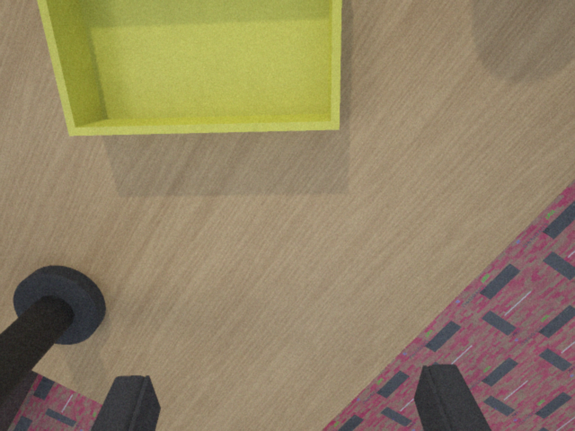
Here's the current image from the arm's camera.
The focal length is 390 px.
How far back from the lens is point <514, 147> (centimetres)? Tell me briefly.

34.2 centimetres.

What's the distance to the tray at <195, 65> from the camera position (centimetres)? Tell me briefly.

Estimated at 32.6 centimetres.

What's the depth of point <342, 150> in this frame (centimetres)? Tell me briefly.

About 35.0 centimetres from the camera.

Report the depth value at point <501, 379>. Answer in centimetres. Tell me briefly.

Roughly 130.5 centimetres from the viewpoint.

which is deeper point <133, 222> or point <316, 96>
Answer in a sentence.

My answer is point <133, 222>.

